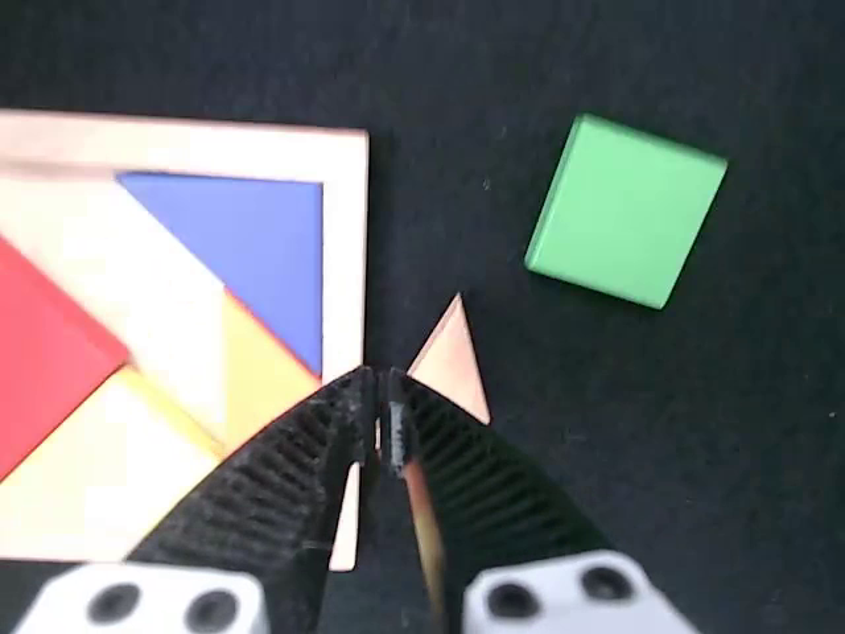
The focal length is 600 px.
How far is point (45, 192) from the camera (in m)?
0.144
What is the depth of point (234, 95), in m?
0.140
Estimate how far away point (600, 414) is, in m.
0.168
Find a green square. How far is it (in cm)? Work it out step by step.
Location: (631, 192)
Endpoints: (598, 289), (652, 136)
Size in the image = √((652 − 598)² + (289 − 136)²) = 162 px
Real size ≈ 3.7 cm
Depth = focal length × real size / size in the image = 600 × 3.7 / 162 = 13.7 cm
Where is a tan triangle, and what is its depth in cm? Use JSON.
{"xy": [444, 363], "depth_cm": 15.3}
